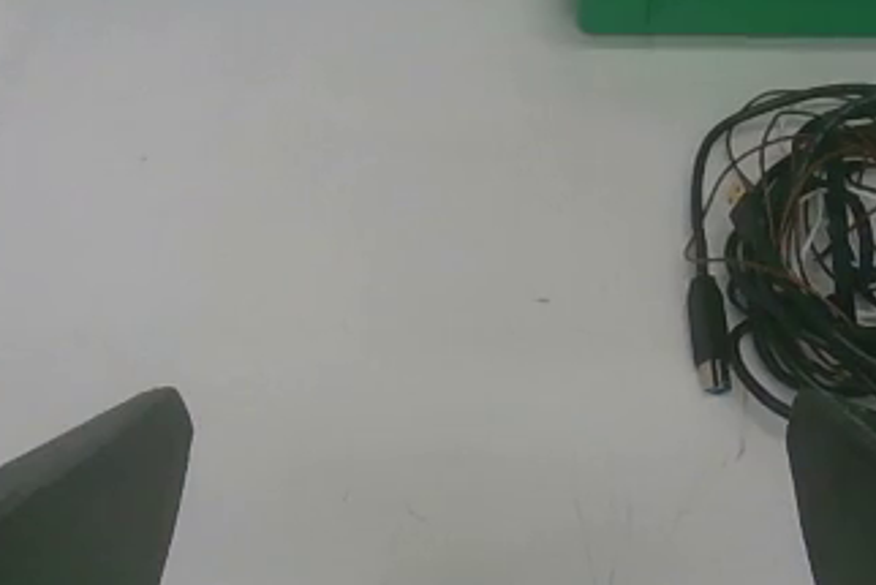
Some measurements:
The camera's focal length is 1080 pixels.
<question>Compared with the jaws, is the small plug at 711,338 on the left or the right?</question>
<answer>right</answer>
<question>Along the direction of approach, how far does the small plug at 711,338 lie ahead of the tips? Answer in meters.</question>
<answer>0.196</answer>
